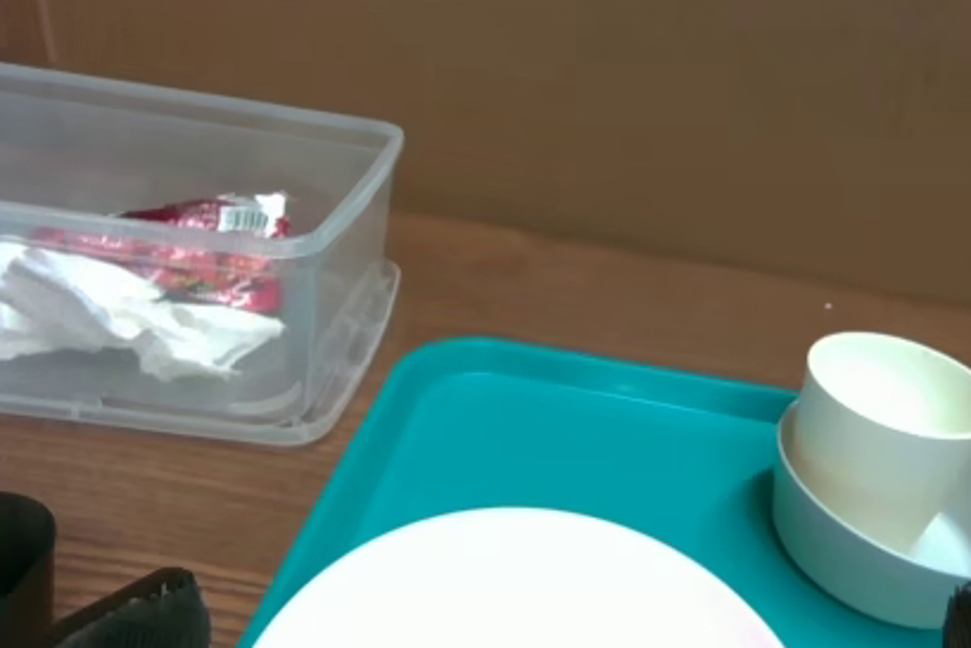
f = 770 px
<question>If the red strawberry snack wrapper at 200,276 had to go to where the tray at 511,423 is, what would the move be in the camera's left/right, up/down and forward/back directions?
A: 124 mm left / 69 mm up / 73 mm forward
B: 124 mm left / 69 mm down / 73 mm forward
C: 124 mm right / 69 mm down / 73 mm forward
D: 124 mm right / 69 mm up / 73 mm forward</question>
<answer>C</answer>
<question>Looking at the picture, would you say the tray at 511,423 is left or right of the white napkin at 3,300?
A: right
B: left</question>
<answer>A</answer>
